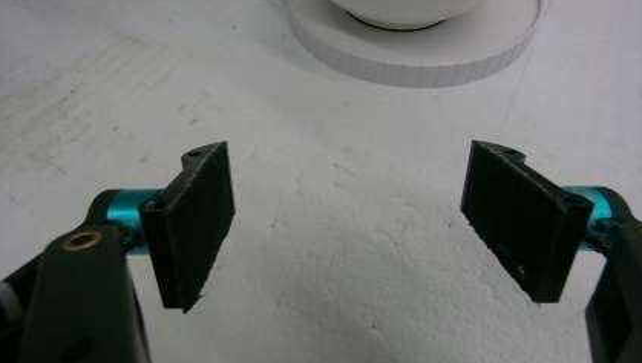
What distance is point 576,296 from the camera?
12.5 centimetres

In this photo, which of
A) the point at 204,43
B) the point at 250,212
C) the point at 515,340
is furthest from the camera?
the point at 204,43

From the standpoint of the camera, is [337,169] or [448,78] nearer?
[337,169]

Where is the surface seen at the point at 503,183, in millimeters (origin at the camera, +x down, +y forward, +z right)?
(0, 89, 49)

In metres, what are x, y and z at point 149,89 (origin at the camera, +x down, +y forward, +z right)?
(-0.055, 0.198, -0.103)

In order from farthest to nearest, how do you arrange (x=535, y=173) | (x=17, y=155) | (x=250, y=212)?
(x=17, y=155), (x=250, y=212), (x=535, y=173)

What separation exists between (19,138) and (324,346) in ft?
0.647

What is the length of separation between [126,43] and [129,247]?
20.3cm

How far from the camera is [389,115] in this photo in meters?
0.179

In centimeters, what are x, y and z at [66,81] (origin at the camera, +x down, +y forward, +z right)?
(-6.2, 20.6, -15.9)

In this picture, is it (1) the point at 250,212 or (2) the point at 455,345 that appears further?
(1) the point at 250,212

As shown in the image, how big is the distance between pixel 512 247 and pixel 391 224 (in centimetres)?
6.1

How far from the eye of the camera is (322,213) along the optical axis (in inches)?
5.85

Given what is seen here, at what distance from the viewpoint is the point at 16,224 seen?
0.501 ft

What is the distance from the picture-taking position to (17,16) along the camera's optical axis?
250mm

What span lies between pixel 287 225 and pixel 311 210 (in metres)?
0.013

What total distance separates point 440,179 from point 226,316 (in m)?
0.110

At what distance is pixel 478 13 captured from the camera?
205 millimetres

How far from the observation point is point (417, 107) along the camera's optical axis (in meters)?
0.181

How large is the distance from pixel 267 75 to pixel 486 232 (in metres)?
0.152

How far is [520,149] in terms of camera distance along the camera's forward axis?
6.42 inches

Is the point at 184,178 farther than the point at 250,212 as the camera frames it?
No

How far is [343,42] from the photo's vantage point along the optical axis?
0.635 feet
